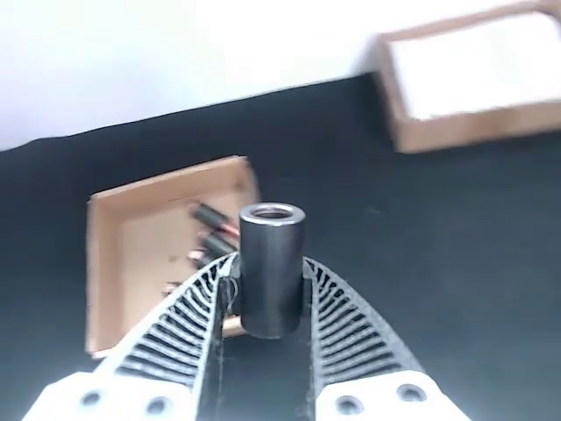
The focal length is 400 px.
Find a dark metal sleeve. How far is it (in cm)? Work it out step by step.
Pixel: (271, 233)
Opposite edges: (240, 268), (302, 273)
Size in the image = √((302 − 240)² + (273 − 268)²) = 62 px
Actual size ≈ 1.9 cm
Depth = focal length × actual size / size in the image = 400 × 1.9 / 62 = 12.3 cm
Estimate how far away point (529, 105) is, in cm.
35.7
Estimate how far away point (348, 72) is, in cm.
46.4
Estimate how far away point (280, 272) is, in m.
0.12
